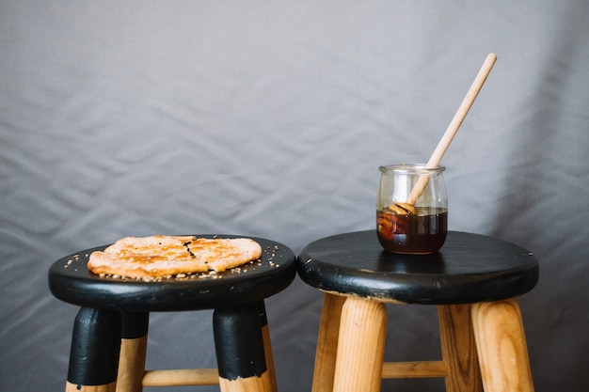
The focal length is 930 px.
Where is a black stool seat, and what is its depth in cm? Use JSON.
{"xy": [173, 290], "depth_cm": 97.2}
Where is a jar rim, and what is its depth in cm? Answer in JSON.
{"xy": [411, 168], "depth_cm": 112.2}
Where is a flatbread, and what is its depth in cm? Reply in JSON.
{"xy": [172, 256], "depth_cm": 106.5}
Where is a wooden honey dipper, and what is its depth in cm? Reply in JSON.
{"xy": [447, 135], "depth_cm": 113.8}
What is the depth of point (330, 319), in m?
1.173
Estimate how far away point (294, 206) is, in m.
1.407
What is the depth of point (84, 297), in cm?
98.7
